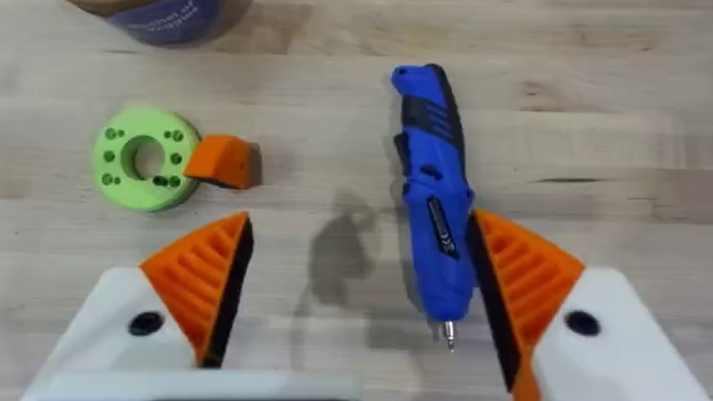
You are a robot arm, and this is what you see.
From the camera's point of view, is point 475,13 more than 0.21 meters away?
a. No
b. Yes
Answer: b
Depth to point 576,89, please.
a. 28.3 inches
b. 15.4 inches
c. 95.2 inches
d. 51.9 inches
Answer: b
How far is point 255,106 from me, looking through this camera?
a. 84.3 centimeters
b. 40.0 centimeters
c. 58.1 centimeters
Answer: b
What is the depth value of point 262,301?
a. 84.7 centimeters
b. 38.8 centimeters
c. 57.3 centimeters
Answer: b
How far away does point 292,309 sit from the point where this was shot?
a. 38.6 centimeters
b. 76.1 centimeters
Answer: a
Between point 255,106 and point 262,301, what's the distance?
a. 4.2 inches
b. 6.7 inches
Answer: b
